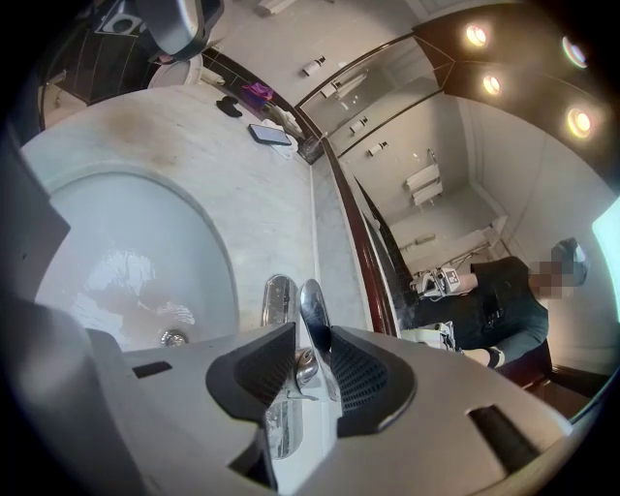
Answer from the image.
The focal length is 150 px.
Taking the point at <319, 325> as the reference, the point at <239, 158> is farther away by 7 inches.
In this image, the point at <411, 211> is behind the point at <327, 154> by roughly 36 inches.
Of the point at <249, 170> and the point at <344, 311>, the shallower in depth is the point at <344, 311>.
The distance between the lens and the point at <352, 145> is 42 inches.
